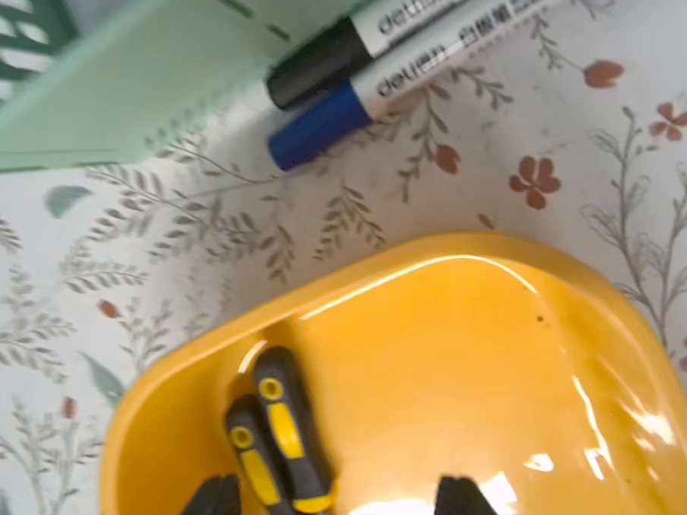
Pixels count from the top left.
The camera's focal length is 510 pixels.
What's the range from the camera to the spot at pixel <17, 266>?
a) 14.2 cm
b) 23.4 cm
b)
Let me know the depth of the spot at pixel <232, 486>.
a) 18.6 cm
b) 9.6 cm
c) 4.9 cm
b)
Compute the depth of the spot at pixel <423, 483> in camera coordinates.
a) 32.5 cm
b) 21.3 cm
b)
